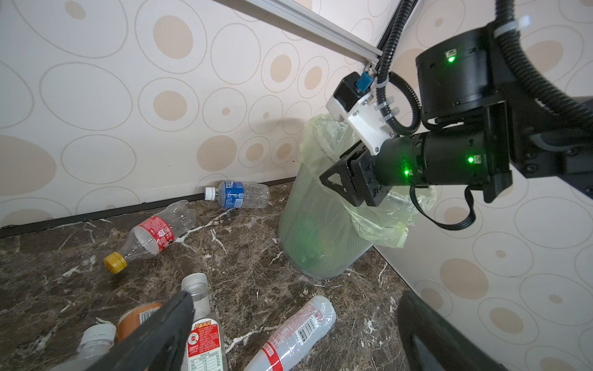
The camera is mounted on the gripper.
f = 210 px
The range from the camera to the point at (249, 96) is 19 inches.
Seen from the camera, the point at (160, 164) lies at a depth of 18 inches.
The estimated distance from the point at (216, 85) to the point at (160, 164) is 8 inches.
Out of the point at (387, 186) and the point at (392, 326), closest to the camera is the point at (387, 186).
The picture puts the point at (216, 85) at a depth of 17 inches.
